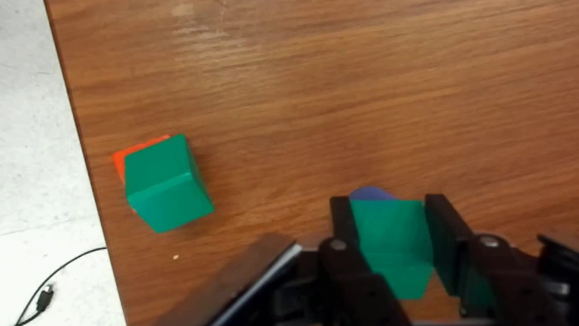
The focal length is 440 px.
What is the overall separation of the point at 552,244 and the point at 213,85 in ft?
0.553

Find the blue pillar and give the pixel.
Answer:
(371,193)

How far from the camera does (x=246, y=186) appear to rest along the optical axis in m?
0.227

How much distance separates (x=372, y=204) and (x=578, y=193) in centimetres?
13.5

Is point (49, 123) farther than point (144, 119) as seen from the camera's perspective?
Yes

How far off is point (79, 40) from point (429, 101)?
0.180m

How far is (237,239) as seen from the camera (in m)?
0.227

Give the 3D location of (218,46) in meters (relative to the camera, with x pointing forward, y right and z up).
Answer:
(0.226, -0.036, 0.059)

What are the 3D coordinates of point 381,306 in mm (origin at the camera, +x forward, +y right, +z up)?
(93, 20, -31)

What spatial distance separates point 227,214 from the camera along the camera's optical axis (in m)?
0.227

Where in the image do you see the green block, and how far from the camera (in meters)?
(391, 230), 0.152 meters

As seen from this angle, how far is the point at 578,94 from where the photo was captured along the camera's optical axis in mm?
219

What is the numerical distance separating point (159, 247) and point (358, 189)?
0.351ft

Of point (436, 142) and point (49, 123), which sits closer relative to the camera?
point (436, 142)

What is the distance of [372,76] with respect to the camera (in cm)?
22.3

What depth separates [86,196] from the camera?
37.07 inches

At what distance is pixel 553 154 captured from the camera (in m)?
0.220

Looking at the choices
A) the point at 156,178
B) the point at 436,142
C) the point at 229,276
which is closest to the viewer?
the point at 229,276

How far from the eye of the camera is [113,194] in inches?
9.05
